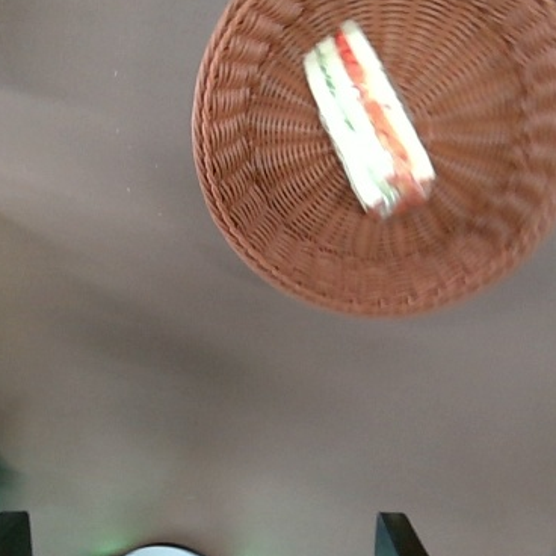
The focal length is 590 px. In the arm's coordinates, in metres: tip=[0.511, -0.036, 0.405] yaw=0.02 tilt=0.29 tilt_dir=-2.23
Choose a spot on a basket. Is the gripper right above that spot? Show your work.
Basket: pixel (263, 218)
Going straight down, the gripper lands at: (315, 226)
Gap right in the picture ≈ -0.045 m
Gap up in the picture ≈ 0.008 m
Picture right, in the arm's axes = (cos(yaw), sin(yaw)) = (cos(0.02), sin(0.02)) = (1.000, 0.020)
Picture up, in the arm's axes = (-sin(yaw), cos(yaw)) = (-0.020, 1.000)
Move = gap right * picture right + gap up * picture up = -0.045 * (1.000, 0.020) + 0.008 * (-0.020, 1.000) = (-0.045, 0.007) m
Goal = tip + move = (0.511, -0.036) + (-0.045, 0.007) = (0.466, -0.029) m
Distance to move = sqrt((-0.045)^2 + 0.007^2) = 0.046 m
Lined up (within 0.02 m)? 0.046 >= 0.02, so no
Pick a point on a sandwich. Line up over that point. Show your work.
Sandwich: pixel (369, 115)
Going straight down, the gripper lands at: (315, 226)
Gap right in the picture ≈ 0.039 m
Gap up in the picture ≈ 0.095 m
Picture right, in the arm's axes = (cos(yaw), sin(yaw)) = (cos(0.02), sin(0.02)) = (1.000, 0.020)
Picture up, in the arm's axes = (-sin(yaw), cos(yaw)) = (-0.020, 1.000)
Move = gap right * picture right + gap up * picture up = 0.039 * (1.000, 0.020) + 0.095 * (-0.020, 1.000) = (0.037, 0.096) m
Goal = tip + move = (0.511, -0.036) + (0.037, 0.096) = (0.548, 0.060) m
Distance to move = sqrt(0.037^2 + 0.096^2) = 0.103 m
Lined up before the move (within 0.02 m)? 0.103 >= 0.02, so no
